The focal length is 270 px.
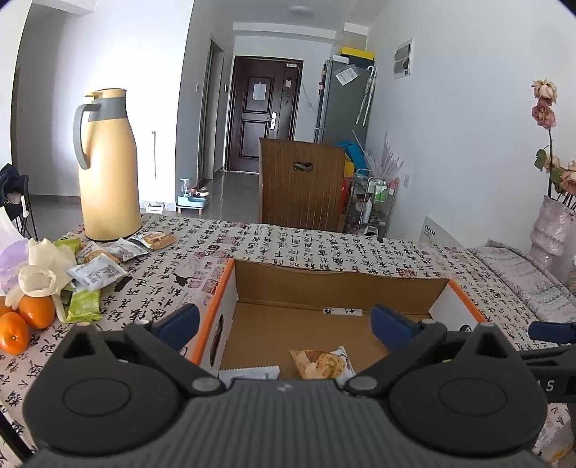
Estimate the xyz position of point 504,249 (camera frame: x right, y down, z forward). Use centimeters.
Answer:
(70.5, 3.0, 65.7)

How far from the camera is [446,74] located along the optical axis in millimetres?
1199

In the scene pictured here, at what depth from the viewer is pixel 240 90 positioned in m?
4.132

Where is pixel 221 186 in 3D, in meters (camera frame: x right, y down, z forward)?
(-0.906, -0.760, 3.713)

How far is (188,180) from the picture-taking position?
277.5 cm

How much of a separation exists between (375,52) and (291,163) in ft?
8.304

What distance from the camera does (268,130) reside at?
4437mm

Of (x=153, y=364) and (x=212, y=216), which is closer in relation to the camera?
(x=153, y=364)

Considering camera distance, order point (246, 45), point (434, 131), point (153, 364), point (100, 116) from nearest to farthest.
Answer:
1. point (153, 364)
2. point (100, 116)
3. point (434, 131)
4. point (246, 45)

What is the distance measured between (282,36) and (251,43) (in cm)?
55.2

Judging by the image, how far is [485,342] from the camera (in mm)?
72

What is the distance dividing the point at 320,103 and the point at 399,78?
3.661 feet

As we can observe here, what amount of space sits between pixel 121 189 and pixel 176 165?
233.8cm

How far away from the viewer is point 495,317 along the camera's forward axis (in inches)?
15.04

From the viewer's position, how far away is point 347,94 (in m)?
2.631

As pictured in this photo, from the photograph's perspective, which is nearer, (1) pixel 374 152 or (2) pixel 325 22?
(1) pixel 374 152

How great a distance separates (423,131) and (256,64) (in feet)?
11.808

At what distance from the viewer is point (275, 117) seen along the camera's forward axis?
4.356 meters

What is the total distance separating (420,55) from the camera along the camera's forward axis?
1.479 m

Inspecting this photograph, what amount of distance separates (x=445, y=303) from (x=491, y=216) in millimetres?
908

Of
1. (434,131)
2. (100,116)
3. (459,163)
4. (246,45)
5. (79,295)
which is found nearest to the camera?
(79,295)

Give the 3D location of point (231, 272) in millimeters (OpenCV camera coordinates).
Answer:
(-67, 40, 326)

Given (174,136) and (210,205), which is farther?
(210,205)
